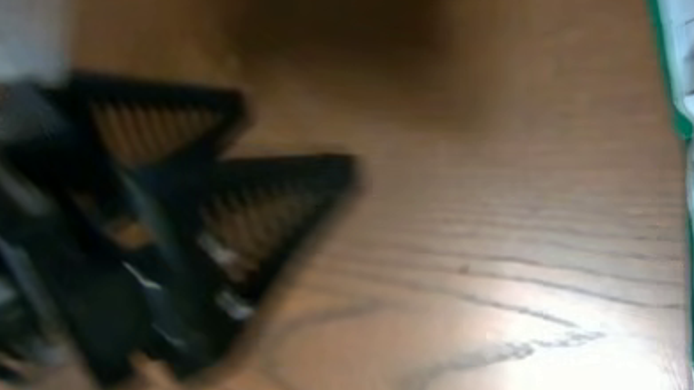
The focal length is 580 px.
Q1. Distance of the point at (396,84) from the lens in centimetres?
A1. roughly 26.1 cm

Q2. Where along the depth axis is the point at (176,358), counting from the camera in centimetres?
A2. roughly 16.2 cm

Q3. What's the camera's distance to the point at (428,85) in centimetres?
A3. roughly 25.2 cm

